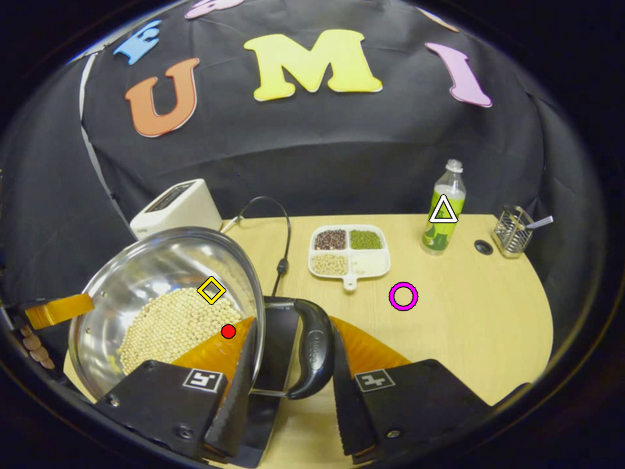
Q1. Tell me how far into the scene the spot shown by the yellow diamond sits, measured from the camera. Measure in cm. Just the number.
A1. 20.9

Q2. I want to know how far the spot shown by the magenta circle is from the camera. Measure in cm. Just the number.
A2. 32.5

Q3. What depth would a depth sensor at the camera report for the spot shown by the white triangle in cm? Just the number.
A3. 33.1

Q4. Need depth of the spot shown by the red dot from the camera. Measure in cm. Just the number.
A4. 11.1

